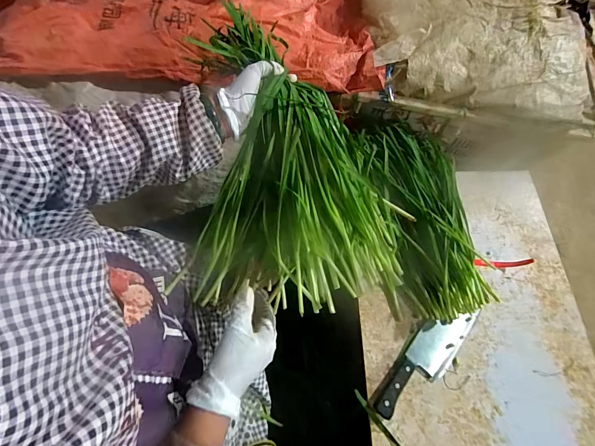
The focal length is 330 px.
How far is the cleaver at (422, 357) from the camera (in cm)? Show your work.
Endpoints: (478, 310), (387, 420)
Actual span: about 24.8 cm
Apparent span = sqrt((478 - 387)^2 + (420 - 310)^2) = 143 px
Depth = focal length * actual span / apparent span = 330 * 24.8 / 143 = 57.2 cm
